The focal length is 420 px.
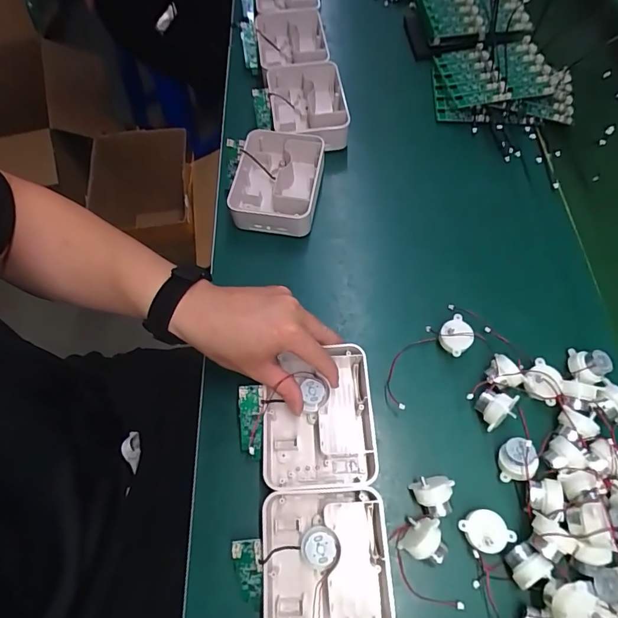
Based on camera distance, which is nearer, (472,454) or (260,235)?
(472,454)

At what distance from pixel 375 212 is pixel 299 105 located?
0.710ft

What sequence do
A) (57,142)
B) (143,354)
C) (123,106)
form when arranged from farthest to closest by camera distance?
(123,106) → (57,142) → (143,354)

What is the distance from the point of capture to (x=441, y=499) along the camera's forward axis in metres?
0.359

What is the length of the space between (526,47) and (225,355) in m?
0.619

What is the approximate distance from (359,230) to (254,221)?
126mm

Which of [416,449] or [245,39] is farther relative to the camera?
[245,39]

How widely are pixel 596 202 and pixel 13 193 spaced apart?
657mm

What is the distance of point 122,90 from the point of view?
1.335m

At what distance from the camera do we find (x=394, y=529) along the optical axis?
1.234ft

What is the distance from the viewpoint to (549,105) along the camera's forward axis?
1.899 feet

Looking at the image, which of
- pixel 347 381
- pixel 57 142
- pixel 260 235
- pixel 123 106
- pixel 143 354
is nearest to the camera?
pixel 347 381

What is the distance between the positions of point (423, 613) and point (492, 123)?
1.885ft

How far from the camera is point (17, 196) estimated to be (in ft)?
1.226

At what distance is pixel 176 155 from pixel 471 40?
0.774 m

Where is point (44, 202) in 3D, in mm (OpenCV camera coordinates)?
(-240, -96, 382)

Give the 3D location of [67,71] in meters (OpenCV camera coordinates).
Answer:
(-0.708, -0.696, 1.233)

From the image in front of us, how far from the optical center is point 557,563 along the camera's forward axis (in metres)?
0.332

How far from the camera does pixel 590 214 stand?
21.57 inches

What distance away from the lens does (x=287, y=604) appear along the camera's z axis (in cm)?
35.1

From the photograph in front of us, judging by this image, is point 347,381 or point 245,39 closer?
point 347,381

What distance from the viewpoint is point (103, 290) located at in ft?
1.235

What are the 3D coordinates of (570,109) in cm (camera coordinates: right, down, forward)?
(35.0, -26.8, 56.4)
